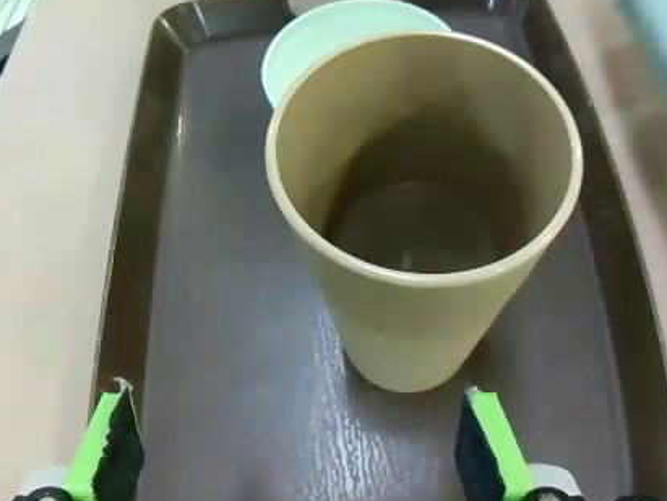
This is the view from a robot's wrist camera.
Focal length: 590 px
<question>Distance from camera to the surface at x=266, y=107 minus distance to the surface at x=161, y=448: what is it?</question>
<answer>The surface at x=266, y=107 is farther by 0.093 meters.</answer>
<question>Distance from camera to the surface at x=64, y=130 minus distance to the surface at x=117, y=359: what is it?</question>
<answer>The surface at x=64, y=130 is farther by 0.103 meters.</answer>
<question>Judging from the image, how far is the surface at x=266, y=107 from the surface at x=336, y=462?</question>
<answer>~0.226 meters</answer>
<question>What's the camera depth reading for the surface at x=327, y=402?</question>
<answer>The depth is 0.284 meters.</answer>
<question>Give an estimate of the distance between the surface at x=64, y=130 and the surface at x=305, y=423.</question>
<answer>~0.277 meters</answer>
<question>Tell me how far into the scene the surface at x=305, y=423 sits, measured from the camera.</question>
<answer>Around 0.280 meters.</answer>
